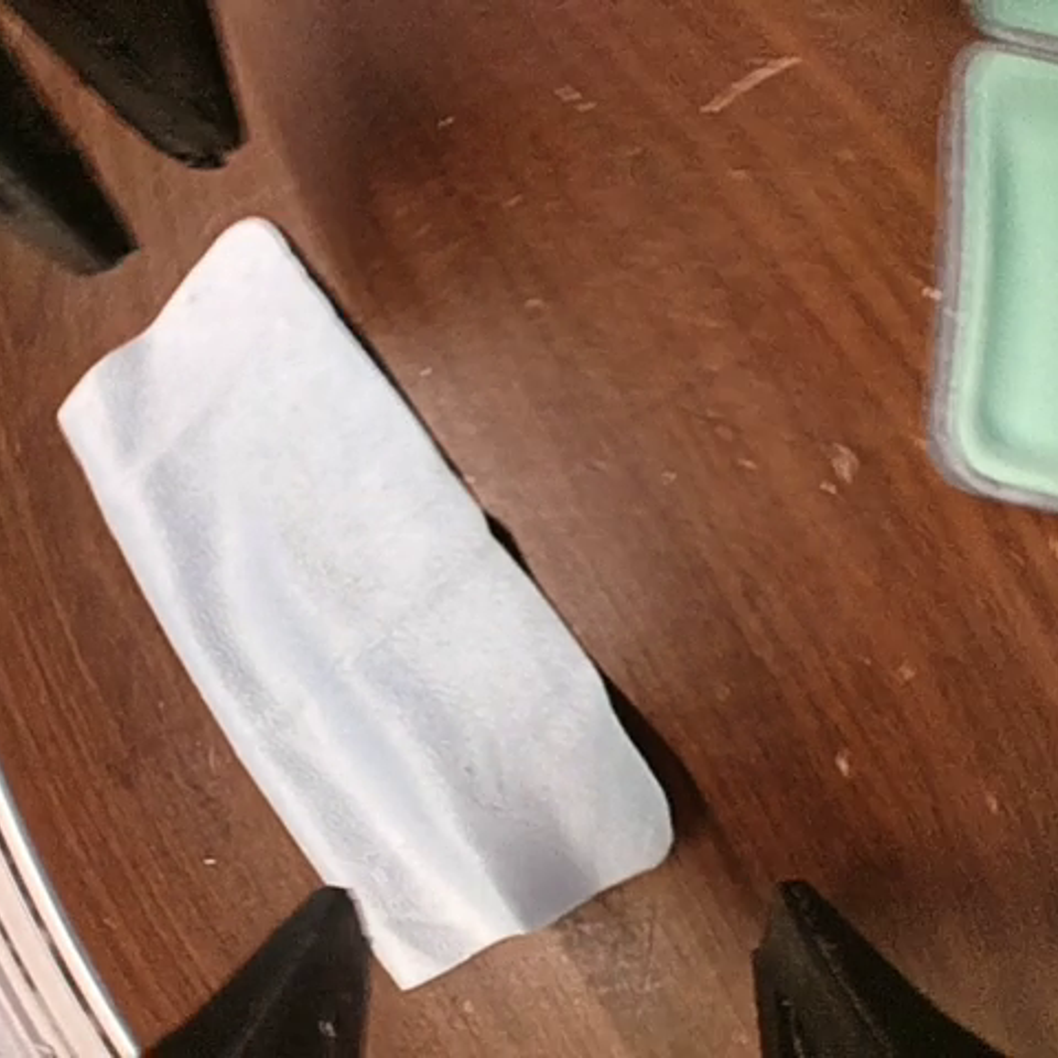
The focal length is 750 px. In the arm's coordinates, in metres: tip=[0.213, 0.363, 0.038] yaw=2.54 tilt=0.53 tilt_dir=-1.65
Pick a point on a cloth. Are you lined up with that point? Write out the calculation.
Cloth: pixel (389, 673)
Spot straight below the gripper: (599, 862)
Offset right in the picture: about -0.036 m
Offset up in the picture: about 0.031 m
Picture right, in the arm's axes = (cos(yaw), sin(yaw)) = (cos(2.54), sin(2.54)) = (-0.824, 0.566)
Picture up, in the arm's axes = (-sin(yaw), cos(yaw)) = (-0.566, -0.824)
Move = offset right * picture right + offset up * picture up = -0.036 * (-0.824, 0.566) + 0.031 * (-0.566, -0.824) = (0.012, -0.046) m
Goal = tip + move = (0.213, 0.363) + (0.012, -0.046) = (0.225, 0.317) m
Distance to move = sqrt(0.012^2 + (-0.046)^2) = 0.048 m
Lined up (within 0.02 m)? 0.048 >= 0.02, so no
